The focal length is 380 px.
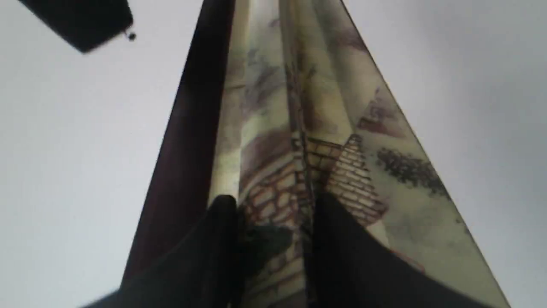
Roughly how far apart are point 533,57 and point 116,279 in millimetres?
362

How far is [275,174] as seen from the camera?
0.353 ft

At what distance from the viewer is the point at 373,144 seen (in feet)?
0.42

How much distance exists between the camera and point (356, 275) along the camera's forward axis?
0.07 m

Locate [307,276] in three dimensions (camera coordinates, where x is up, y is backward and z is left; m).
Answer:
(-0.037, -0.098, -0.010)

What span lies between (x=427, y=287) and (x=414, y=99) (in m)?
0.21

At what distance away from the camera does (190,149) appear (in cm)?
13.5

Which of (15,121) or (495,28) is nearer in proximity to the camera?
(495,28)

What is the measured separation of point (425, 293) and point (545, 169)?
0.22 meters

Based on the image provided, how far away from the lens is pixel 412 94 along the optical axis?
0.865ft

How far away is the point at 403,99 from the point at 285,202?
0.19 metres

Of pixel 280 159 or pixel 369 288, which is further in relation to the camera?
pixel 280 159

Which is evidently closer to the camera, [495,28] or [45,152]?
[495,28]

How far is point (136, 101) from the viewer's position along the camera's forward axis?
1.138 ft

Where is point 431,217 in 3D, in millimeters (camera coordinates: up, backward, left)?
(-26, -118, -50)

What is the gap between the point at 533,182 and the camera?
236 millimetres

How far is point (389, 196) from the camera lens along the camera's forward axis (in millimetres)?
122

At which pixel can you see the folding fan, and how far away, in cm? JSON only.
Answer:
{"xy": [324, 128], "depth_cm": 13.1}
